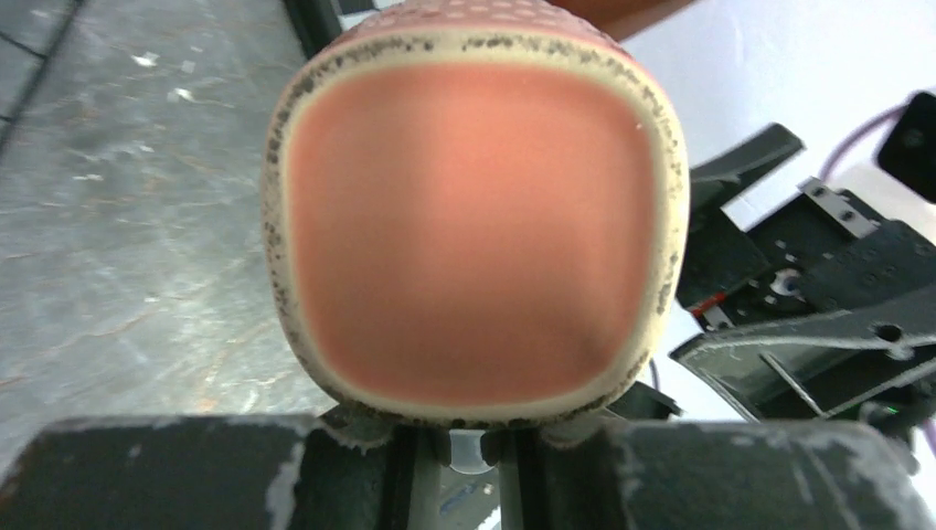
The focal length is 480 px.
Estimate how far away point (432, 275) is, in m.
0.068
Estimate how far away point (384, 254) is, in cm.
6.8
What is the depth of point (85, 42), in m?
0.259
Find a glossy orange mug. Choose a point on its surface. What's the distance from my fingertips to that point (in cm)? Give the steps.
Where the fingertips would meet: pixel (469, 326), depth ~ 14.9 cm
Glossy orange mug: pixel (476, 171), depth ~ 6.5 cm
Ahead = object depth - fingertip depth = 6.5 - 14.9 = -8.4 cm
Right of the fingertips ~ 0.2 cm
Down from the fingertips ~ -3.1 cm
Total distance = sqrt(ahead**2 + right**2 + down**2) = sqrt((-8.4)**2 + 0.2**2 + (-3.1)**2) = 9.0 cm
